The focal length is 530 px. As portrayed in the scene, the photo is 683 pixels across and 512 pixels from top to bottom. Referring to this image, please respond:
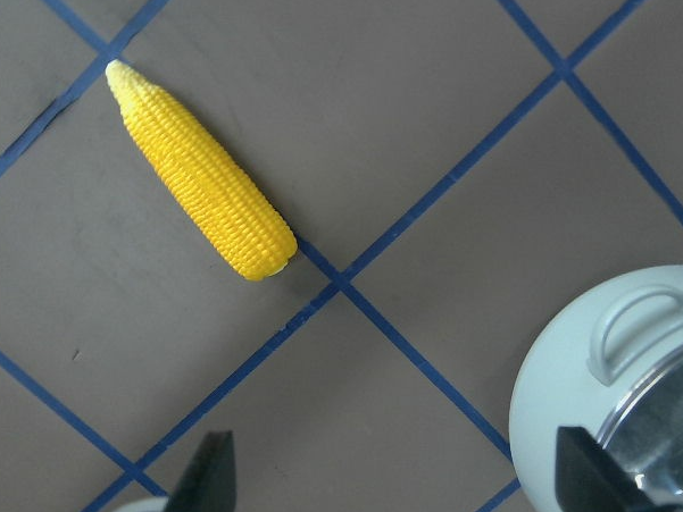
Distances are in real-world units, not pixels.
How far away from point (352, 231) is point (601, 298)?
0.622ft

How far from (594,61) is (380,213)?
0.659ft

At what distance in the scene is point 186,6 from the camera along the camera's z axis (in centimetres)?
38.0

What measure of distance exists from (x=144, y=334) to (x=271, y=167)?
168 mm

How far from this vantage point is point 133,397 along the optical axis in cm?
43.5

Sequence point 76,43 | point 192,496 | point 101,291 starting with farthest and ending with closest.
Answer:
1. point 101,291
2. point 76,43
3. point 192,496

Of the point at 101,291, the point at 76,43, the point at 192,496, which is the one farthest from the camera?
the point at 101,291

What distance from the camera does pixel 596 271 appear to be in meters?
0.427

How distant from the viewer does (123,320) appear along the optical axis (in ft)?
1.386

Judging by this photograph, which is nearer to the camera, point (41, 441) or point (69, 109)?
point (69, 109)

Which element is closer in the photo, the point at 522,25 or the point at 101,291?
the point at 522,25

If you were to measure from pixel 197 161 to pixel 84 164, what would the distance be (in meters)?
0.104

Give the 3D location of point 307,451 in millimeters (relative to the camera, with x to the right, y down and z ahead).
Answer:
(-29, 166, 449)

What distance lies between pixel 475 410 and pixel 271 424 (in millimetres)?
173

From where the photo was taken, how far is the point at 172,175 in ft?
1.186

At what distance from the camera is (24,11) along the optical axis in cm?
37.7

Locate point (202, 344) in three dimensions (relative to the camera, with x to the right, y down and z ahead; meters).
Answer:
(-0.112, 0.072, 0.428)

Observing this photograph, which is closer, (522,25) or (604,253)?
(522,25)

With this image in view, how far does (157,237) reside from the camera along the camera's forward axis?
41.1 centimetres

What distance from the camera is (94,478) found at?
0.447 metres

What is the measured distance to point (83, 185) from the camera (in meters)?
0.402

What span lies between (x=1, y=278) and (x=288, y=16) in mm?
298

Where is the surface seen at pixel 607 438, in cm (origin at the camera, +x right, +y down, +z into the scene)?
(15.6, 10.8, 30.7)
